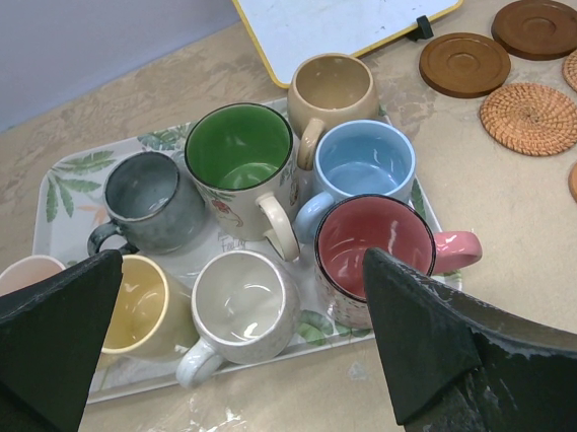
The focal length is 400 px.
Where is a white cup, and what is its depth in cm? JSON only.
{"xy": [244, 297], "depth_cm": 40.0}
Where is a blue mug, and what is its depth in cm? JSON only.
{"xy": [364, 155], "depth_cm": 43.7}
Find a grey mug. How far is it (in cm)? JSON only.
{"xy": [170, 219], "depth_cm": 38.0}
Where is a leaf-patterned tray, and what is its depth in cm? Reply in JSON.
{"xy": [71, 209], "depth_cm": 49.8}
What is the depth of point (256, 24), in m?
0.506
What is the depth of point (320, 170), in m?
0.365
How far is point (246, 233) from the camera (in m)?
0.413
